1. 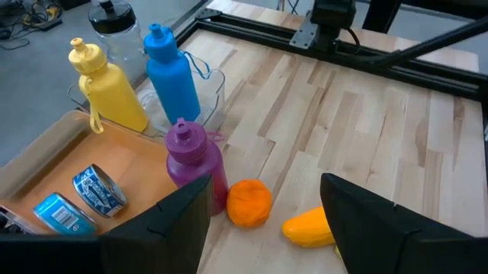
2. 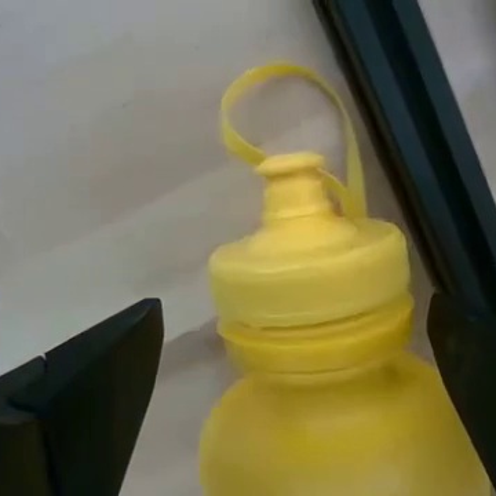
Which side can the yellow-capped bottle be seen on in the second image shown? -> right
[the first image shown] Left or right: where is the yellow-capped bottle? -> left
